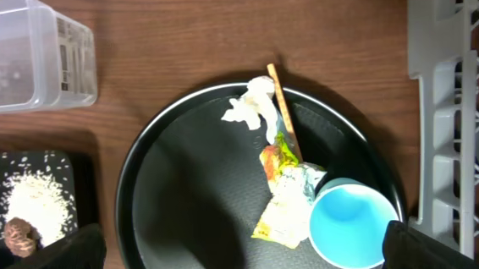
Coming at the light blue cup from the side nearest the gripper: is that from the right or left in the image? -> Left
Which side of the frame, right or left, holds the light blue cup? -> Right
